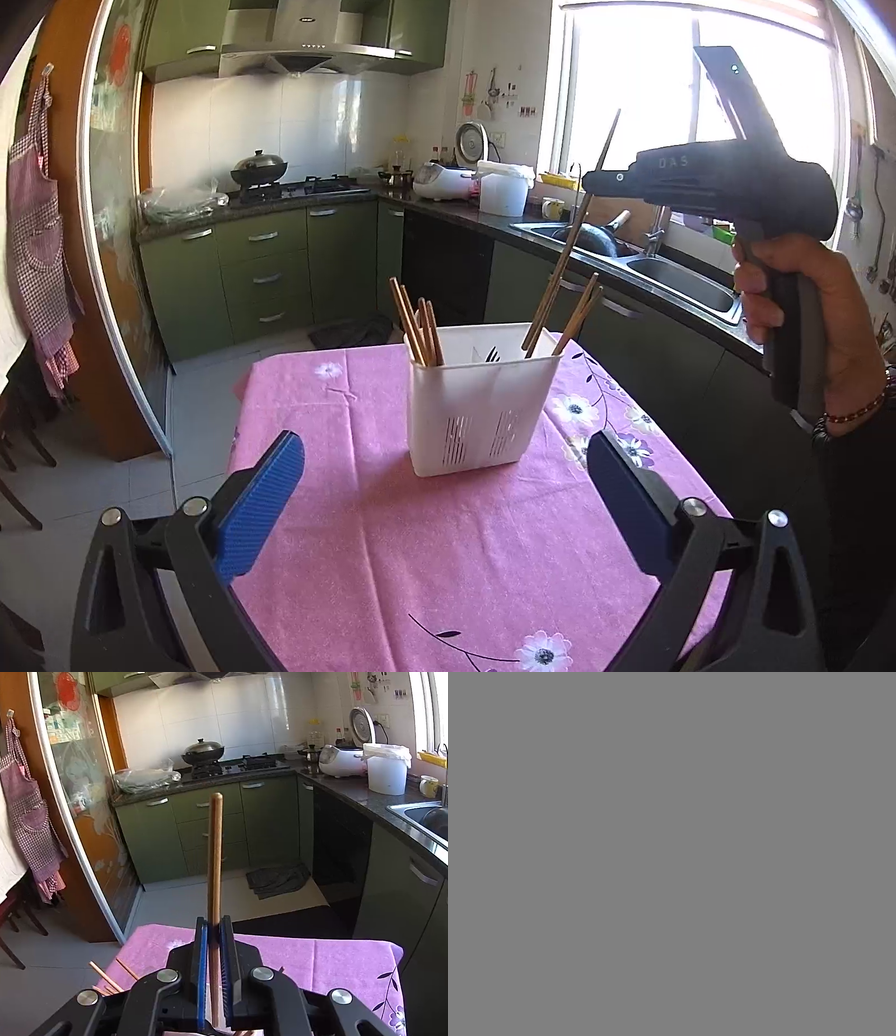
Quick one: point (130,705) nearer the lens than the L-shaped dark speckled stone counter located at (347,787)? No
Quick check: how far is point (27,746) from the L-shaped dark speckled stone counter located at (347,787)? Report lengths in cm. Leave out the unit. 160.7
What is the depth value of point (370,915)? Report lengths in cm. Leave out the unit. 95.3
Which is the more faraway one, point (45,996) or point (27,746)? point (45,996)
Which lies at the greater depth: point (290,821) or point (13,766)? point (290,821)
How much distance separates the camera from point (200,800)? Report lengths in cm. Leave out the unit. 167.3
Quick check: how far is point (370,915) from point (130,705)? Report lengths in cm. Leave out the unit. 222.4
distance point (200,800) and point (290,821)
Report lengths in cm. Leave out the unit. 65.6
